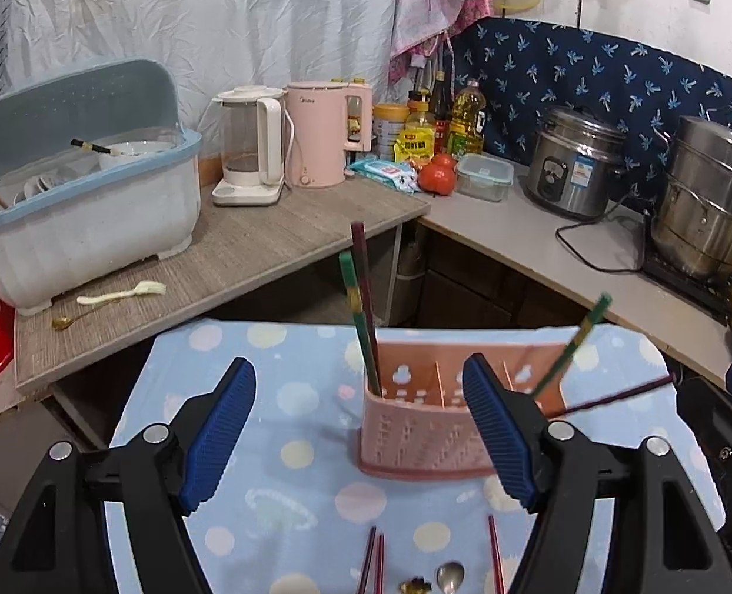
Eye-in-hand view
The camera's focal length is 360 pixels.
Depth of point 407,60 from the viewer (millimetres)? approx. 1010 mm
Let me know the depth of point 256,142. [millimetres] approx. 682 mm
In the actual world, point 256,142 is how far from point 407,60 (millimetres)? approx. 677 mm
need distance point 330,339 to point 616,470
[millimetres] approx. 429 mm
